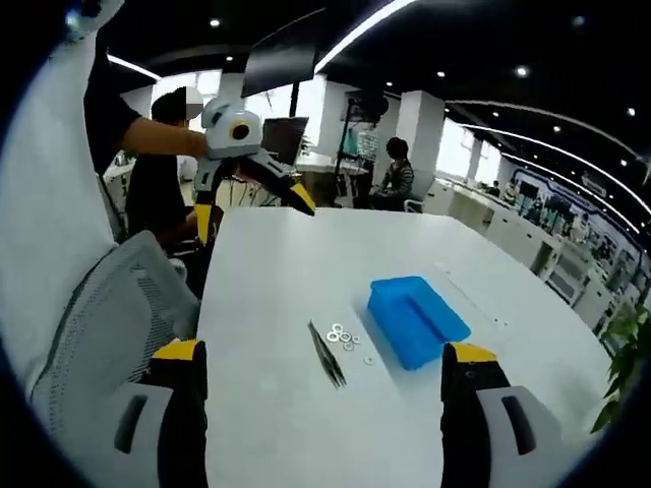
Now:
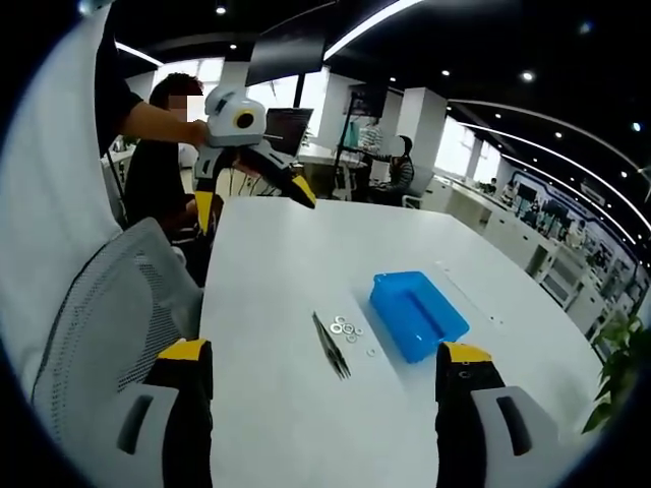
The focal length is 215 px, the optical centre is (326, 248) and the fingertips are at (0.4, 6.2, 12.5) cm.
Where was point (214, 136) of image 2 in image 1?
[211, 148]
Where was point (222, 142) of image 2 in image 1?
[219, 154]
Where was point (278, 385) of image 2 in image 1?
[272, 395]
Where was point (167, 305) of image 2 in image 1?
[167, 318]
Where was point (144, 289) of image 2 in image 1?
[142, 301]
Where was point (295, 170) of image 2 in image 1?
[294, 178]
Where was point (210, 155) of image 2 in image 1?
[208, 167]
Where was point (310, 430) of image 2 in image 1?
[304, 440]
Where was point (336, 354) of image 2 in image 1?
[332, 363]
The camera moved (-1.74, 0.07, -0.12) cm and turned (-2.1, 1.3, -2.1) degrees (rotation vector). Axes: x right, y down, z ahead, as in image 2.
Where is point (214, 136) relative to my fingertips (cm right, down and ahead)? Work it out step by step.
Match in image 1: (211, 148)
Lens distortion: too large to triangulate
Estimated depth ≈ 21.2 cm
Right of the camera ≈ -13.9 cm
Down from the camera ≈ -13.8 cm
Offset = (right, down, depth) − fingertips = (-13.9, -13.8, 21.2) − (0.4, 6.2, 12.5) = (-14.3, -20.0, 8.7) cm
If I closed now, would that point be between the fingertips? no
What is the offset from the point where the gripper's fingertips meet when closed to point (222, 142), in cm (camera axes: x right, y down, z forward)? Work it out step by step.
Match in image 1: (219, 154)
Lens distortion: too large to triangulate
Estimated depth ≈ 22.6 cm
Right of the camera ≈ -13.3 cm
Down from the camera ≈ -13.5 cm
Offset = (right, down, depth) − fingertips = (-13.3, -13.5, 22.6) − (0.4, 6.2, 12.5) = (-13.7, -19.7, 10.1) cm
If I closed now, would that point be between the fingertips? no
